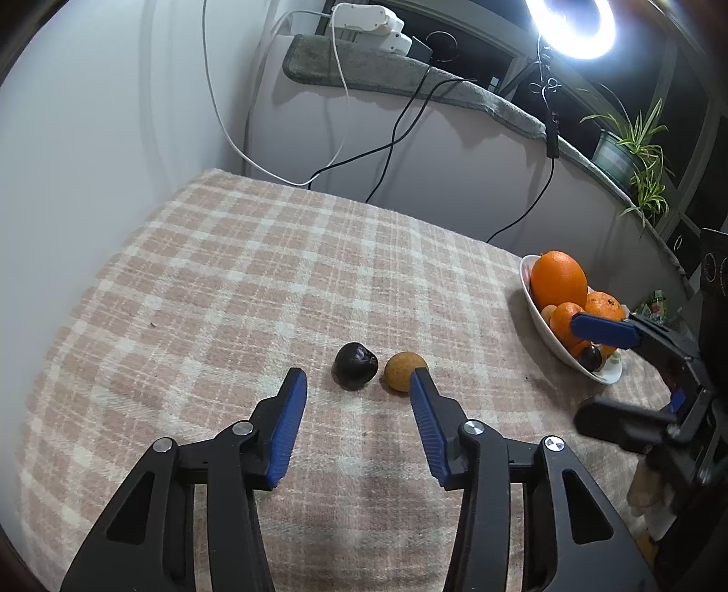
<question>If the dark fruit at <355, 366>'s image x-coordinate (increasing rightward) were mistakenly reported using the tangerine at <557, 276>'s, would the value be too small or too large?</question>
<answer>Too large.</answer>
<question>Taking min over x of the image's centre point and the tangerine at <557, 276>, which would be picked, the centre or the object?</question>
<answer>The centre.</answer>
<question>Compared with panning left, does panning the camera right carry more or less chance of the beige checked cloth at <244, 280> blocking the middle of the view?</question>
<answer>Less.</answer>
